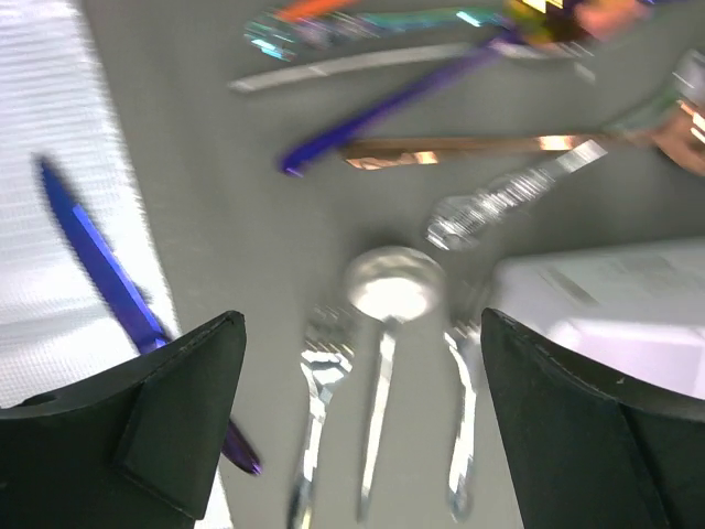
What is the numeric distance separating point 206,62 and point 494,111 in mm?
135

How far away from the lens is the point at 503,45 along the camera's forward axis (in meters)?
0.195

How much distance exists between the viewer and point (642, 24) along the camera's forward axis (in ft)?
0.642

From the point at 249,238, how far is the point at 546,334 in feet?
0.486

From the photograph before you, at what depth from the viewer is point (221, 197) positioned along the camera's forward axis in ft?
0.701

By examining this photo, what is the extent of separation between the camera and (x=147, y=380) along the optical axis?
8.6cm

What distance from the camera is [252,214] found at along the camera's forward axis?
0.715 ft

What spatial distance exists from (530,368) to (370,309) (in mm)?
132

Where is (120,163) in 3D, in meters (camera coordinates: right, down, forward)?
(-0.114, -0.049, 0.204)

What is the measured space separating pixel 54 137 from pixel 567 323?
0.791 feet

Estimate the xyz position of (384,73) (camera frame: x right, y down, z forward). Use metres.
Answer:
(0.012, -0.088, 0.197)

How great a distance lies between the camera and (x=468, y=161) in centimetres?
21.4

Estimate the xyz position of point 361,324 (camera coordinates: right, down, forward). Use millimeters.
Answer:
(2, 34, 244)

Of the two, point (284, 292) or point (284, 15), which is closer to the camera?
point (284, 15)

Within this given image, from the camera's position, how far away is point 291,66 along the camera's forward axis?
19.4 centimetres

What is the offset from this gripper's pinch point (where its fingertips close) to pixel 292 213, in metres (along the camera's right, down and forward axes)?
(-0.034, -0.045, 0.070)

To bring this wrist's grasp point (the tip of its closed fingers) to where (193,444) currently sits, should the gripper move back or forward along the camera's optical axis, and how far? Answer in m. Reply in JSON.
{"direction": "back", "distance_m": 0.044}

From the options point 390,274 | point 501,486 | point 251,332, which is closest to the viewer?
point 390,274

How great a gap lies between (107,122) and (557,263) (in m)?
0.233

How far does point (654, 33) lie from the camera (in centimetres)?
19.7

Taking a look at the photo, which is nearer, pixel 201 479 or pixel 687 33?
pixel 201 479

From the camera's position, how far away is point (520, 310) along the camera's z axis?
0.210 metres

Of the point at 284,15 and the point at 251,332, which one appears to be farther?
the point at 251,332

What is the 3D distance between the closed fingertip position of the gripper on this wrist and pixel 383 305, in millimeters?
81

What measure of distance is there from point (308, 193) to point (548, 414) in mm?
154

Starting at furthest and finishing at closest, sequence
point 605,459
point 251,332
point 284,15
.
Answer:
point 251,332
point 284,15
point 605,459

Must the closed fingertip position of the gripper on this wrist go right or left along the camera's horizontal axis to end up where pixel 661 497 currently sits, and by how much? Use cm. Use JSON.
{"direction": "right", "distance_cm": 4.3}
